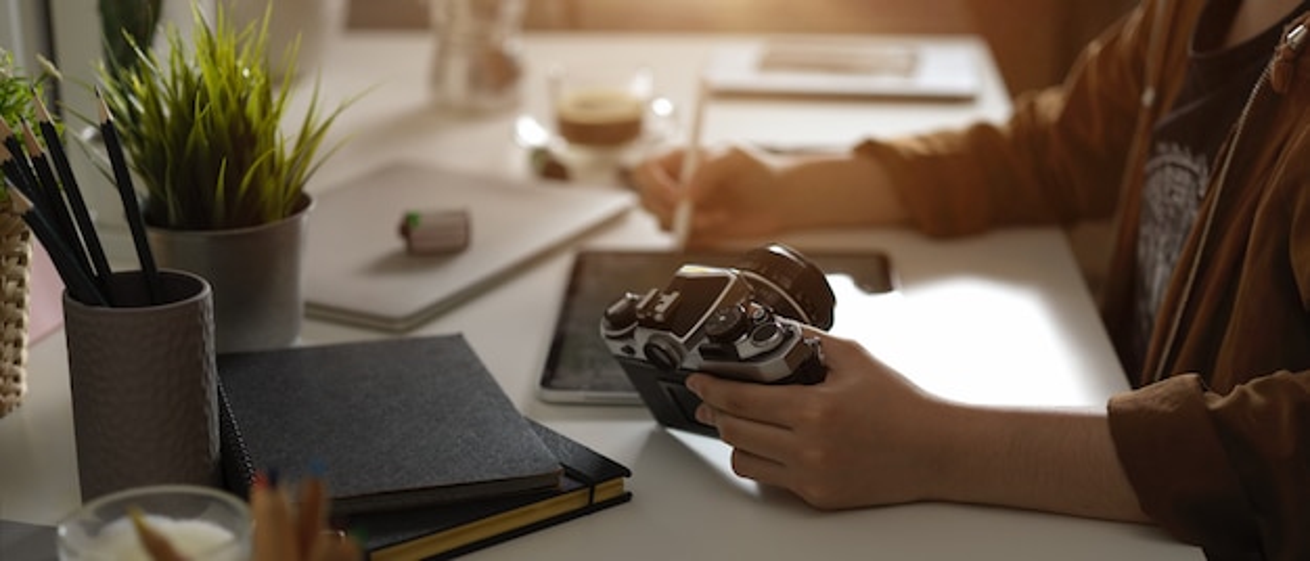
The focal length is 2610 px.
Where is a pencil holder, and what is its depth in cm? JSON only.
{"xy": [145, 384], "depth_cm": 134.1}
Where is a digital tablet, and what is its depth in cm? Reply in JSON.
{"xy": [643, 275], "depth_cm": 175.3}
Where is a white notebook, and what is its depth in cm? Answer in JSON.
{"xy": [436, 281], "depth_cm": 171.4}
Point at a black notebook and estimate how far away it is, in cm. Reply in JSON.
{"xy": [377, 423], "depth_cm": 144.7}
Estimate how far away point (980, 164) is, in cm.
189.2
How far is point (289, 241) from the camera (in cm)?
156.0
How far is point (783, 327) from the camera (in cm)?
140.0
